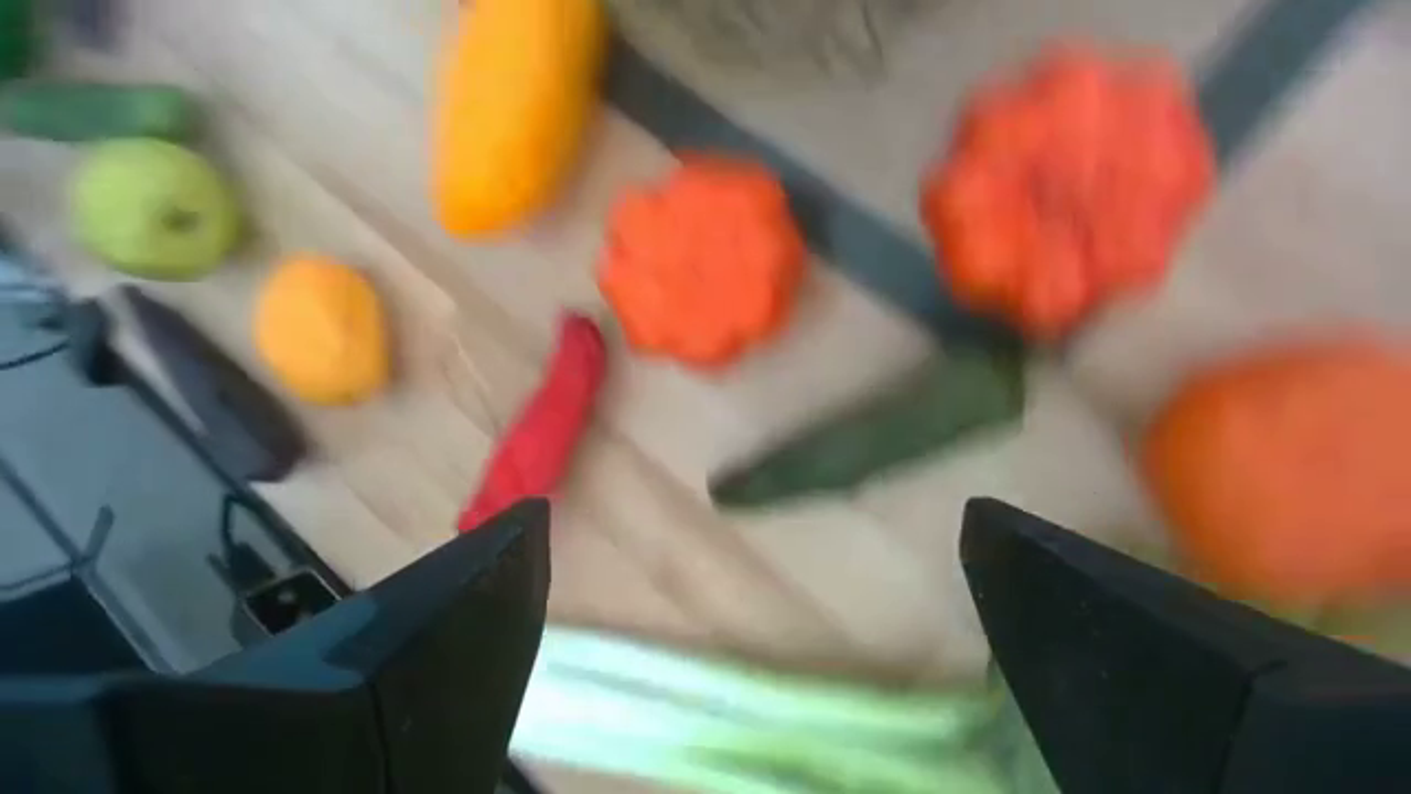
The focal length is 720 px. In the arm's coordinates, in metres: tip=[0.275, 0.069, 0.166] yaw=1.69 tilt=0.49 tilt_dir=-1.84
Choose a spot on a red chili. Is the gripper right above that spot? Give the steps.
Red chili: at (525, 466)
Going straight down, the gripper lands at: (926, 386)
Error right in the picture: about -0.169 m
Error up in the picture: about -0.047 m
Picture right, in the arm's axes = (cos(yaw), sin(yaw)) = (cos(1.69), sin(1.69)) = (-0.119, 0.993)
Picture up, in the arm's axes = (-sin(yaw), cos(yaw)) = (-0.993, -0.119)
Move = error right * picture right + error up * picture up = -0.169 * (-0.119, 0.993) + (-0.047) * (-0.993, -0.119) = (0.067, -0.162) m
New position = tip + move = (0.275, 0.069) + (0.067, -0.162) = (0.342, -0.093) m
Distance to move = sqrt(0.067^2 + (-0.162)^2) = 0.175 m
Lined up (within 0.02 m)? 0.175 >= 0.02, so no
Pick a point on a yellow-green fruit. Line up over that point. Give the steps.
Yellow-green fruit: at (155, 212)
Going straight down, the gripper lands at: (926, 386)
Error right in the picture: about -0.371 m
Error up in the picture: about 0.068 m
Picture right, in the arm's axes = (cos(yaw), sin(yaw)) = (cos(1.69), sin(1.69)) = (-0.119, 0.993)
Picture up, in the arm's axes = (-sin(yaw), cos(yaw)) = (-0.993, -0.119)
Move = error right * picture right + error up * picture up = -0.371 * (-0.119, 0.993) + 0.068 * (-0.993, -0.119) = (-0.023, -0.376) m
New position = tip + move = (0.275, 0.069) + (-0.023, -0.376) = (0.252, -0.307) m
Distance to move = sqrt((-0.023)^2 + (-0.376)^2) = 0.377 m
Already lined up (within 0.02 m)? 0.377 >= 0.02, so no
